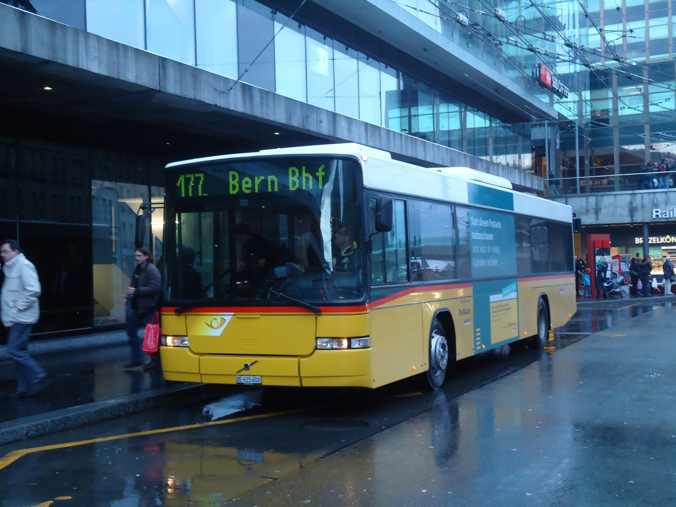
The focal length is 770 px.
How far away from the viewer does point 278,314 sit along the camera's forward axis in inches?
319

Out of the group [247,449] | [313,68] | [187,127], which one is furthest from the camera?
[313,68]

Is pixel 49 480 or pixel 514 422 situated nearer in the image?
pixel 49 480

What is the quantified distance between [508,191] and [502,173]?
1910cm

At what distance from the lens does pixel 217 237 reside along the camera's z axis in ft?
28.1

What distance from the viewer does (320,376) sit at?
7.96 m

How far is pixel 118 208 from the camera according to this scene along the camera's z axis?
55.3ft

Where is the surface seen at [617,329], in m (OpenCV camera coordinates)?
(6.84, 1.87, 18.73)

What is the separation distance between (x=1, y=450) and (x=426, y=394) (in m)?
5.11

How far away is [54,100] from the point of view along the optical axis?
13070 millimetres

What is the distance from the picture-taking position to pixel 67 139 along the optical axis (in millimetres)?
15430

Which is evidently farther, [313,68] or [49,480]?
[313,68]

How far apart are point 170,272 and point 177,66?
16.7 ft

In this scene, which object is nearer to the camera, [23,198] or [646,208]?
[23,198]

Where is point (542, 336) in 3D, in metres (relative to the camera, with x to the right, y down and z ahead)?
(3.98, 1.62, 14.92)

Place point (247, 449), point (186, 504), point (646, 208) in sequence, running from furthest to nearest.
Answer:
point (646, 208)
point (247, 449)
point (186, 504)

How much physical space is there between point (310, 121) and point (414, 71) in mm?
10437

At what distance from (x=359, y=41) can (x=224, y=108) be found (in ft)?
29.3

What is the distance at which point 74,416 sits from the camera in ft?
26.4

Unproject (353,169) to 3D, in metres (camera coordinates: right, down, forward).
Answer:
(0.16, -0.89, 8.16)

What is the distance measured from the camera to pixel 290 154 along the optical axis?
8297 mm

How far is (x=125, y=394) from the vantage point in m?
9.39

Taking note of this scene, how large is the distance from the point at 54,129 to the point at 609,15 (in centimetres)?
4571
